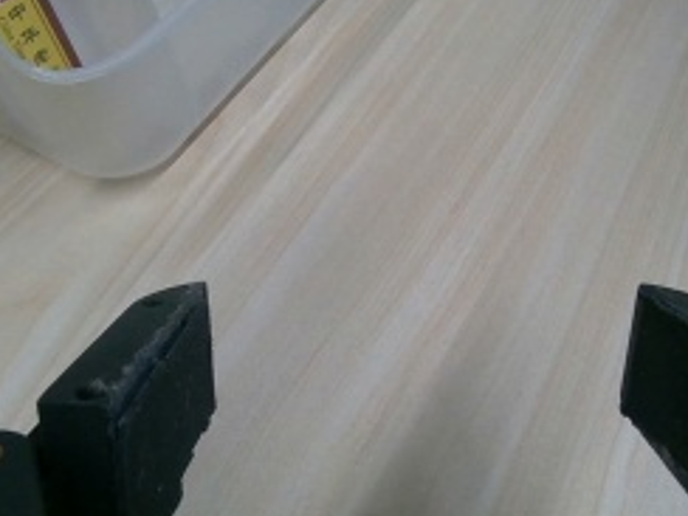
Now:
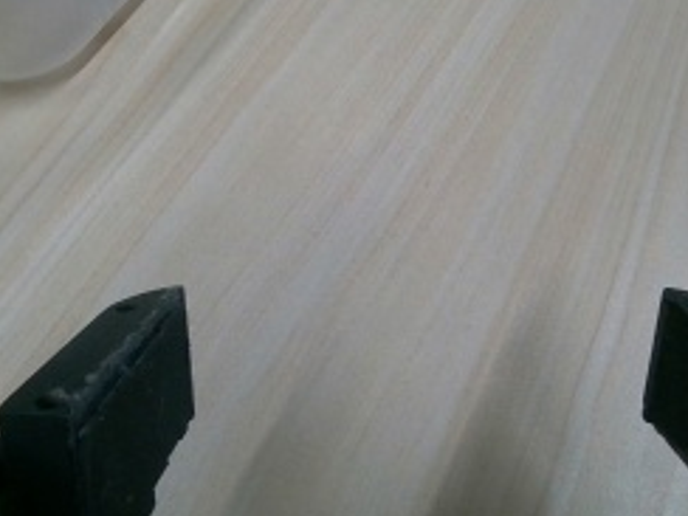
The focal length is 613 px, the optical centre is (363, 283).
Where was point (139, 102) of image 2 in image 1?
[236, 189]
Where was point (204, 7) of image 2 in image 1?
[289, 105]
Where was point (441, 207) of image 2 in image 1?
[495, 287]
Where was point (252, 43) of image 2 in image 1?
[330, 138]
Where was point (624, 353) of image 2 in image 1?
hidden
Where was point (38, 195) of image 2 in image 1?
[153, 268]
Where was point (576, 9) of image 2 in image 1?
[610, 113]
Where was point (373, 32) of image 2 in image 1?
[434, 130]
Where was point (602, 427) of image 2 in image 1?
[635, 485]
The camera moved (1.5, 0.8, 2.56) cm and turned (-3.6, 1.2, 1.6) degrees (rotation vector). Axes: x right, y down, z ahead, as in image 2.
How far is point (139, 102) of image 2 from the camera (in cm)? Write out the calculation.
Match in image 1: (236, 189)
Lens distortion: small
Corrected for the turn = (236, 189) rotated by (3.6, -1.2, -1.6) degrees = (218, 152)
Parallax in x = 218 - 139 = 79 px
Pixels from centre = 218 - 363 = -145 px
Depth = (focal length * move right - pixels from centre * move ahead) / parallax = (613 * 1.5 - (-145) * 2.56) / 79 = (919.5 - (-371.2)) / 79 = 1290.7 / 79 = 16.3 cm
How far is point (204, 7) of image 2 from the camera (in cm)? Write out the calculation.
Match in image 1: (289, 105)
Lens distortion: small
Corrected for the turn = (289, 105) rotated by (3.6, -1.2, -1.6) degrees = (269, 64)
Parallax in x = 269 - 204 = 65 px
Pixels from centre = 269 - 363 = -94 px
Depth = (focal length * move right - pixels from centre * move ahead) / parallax = (613 * 1.5 - (-94) * 2.56) / 65 = (919.5 - (-240.64)) / 65 = 1160.14 / 65 = 17.8 cm
